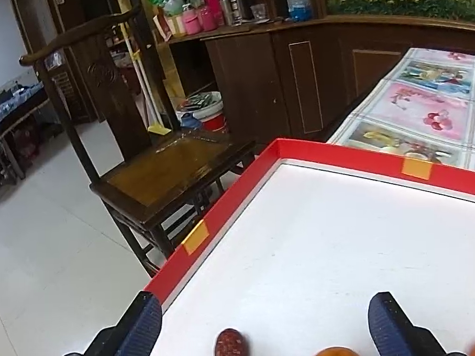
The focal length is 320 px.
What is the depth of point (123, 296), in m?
1.24
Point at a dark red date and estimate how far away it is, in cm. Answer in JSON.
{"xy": [232, 353], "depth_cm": 16.3}
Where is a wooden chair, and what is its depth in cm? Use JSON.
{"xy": [164, 169], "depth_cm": 96.1}
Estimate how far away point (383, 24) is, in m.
1.11
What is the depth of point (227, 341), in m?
0.17
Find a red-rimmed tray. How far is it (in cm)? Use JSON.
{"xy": [348, 232], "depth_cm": 23.8}
